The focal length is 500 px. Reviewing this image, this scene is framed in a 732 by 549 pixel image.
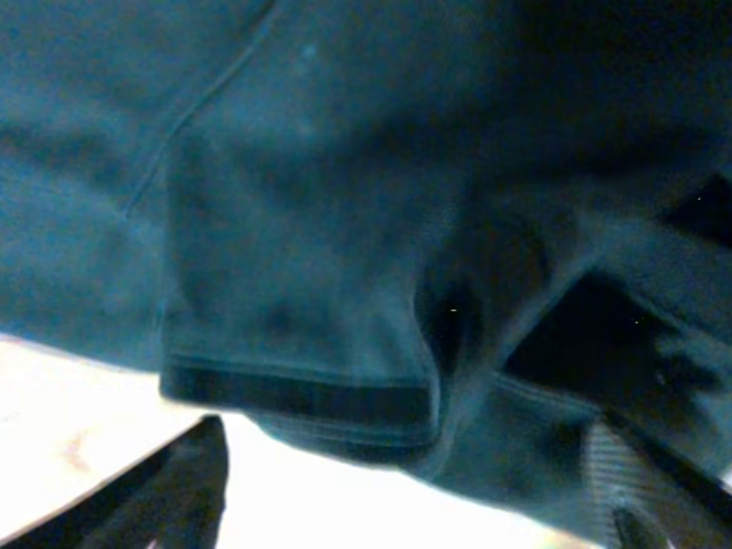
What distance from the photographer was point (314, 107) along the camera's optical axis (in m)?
0.143

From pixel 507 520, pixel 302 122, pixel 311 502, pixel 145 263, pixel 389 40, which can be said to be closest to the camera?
pixel 389 40

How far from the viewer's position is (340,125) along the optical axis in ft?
0.468

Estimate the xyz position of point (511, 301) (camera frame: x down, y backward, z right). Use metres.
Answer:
(0.007, -0.127, 0.038)

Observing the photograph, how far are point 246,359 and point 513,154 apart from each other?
0.114 metres

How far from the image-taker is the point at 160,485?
7.3 cm

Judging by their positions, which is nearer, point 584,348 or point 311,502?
point 584,348

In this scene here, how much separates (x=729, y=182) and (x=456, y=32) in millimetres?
78

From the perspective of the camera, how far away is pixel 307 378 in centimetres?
16.9

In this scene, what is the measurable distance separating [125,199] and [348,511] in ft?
0.603

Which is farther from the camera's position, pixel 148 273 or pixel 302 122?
pixel 148 273

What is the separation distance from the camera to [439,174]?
0.137 meters

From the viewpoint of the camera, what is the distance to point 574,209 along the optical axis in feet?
0.411

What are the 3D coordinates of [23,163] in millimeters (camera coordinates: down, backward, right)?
(-40, -187, -123)

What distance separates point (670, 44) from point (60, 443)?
0.350 meters

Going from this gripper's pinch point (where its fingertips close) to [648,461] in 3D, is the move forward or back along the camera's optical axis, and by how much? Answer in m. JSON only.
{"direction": "back", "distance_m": 0.022}

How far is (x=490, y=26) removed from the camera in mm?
117

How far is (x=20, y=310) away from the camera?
0.770 feet

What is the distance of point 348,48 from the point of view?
131 millimetres

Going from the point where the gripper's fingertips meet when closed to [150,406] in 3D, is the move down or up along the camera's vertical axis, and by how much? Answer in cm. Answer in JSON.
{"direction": "down", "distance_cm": 3.2}

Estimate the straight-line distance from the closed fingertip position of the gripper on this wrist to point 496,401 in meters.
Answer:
0.050

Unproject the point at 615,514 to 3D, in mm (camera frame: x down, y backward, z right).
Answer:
(40, -79, 41)

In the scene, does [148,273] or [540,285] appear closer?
[540,285]

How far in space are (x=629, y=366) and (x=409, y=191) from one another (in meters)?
0.078

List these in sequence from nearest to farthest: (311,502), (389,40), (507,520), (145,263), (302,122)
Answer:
1. (389,40)
2. (302,122)
3. (145,263)
4. (507,520)
5. (311,502)

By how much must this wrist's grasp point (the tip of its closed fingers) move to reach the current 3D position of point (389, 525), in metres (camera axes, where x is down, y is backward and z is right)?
(0.095, -0.159, 0.005)

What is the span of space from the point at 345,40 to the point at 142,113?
0.244 ft
